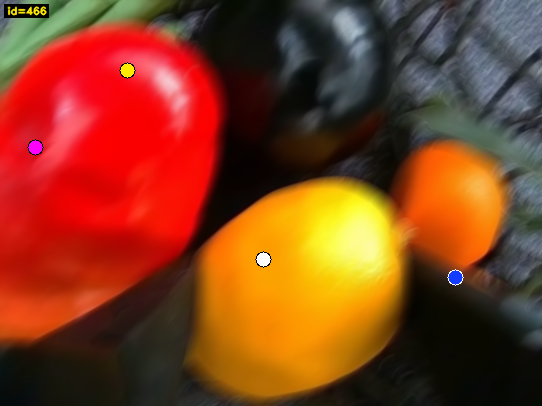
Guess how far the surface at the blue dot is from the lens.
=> 84 mm
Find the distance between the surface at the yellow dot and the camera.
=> 81 mm
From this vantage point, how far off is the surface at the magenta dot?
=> 80 mm
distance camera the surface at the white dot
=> 89 mm
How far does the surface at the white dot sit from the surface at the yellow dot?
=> 54 mm
